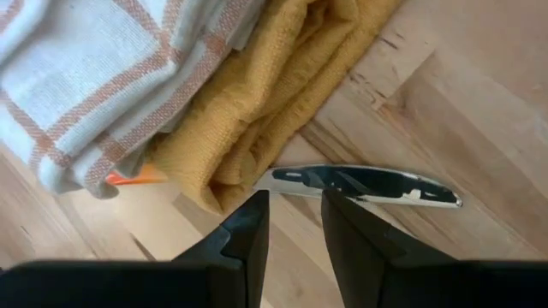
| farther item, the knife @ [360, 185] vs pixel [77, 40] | the knife @ [360, 185] |
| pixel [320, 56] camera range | 13.8 cm |
